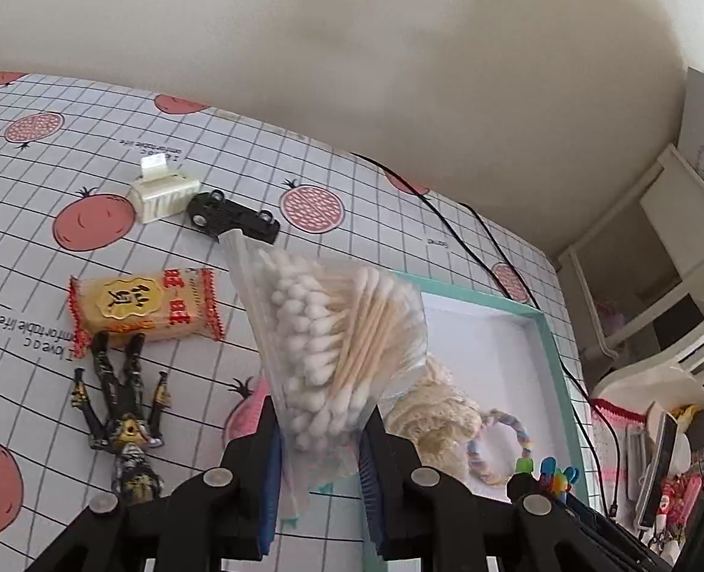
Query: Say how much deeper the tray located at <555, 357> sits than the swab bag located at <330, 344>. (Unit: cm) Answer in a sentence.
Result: The distance from the camera to the tray located at <555, 357> minus the distance to the swab bag located at <330, 344> comes out to 23.9 centimetres.
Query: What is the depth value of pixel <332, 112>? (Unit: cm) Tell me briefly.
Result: Pixel <332, 112> appears at a camera distance of 47.4 centimetres.
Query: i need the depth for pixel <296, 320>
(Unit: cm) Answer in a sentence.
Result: As far as I can tell, pixel <296, 320> is 10.9 centimetres from the camera.
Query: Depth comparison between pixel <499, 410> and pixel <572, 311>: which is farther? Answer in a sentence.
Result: Seen from the camera, of pixel <499, 410> and pixel <572, 311> the further one is pixel <572, 311>.
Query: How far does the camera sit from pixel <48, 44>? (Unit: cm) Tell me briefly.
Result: The range from the camera to pixel <48, 44> is 33.0 centimetres.
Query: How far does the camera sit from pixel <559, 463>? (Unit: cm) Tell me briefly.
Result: The camera sees pixel <559, 463> at a depth of 30.3 centimetres.
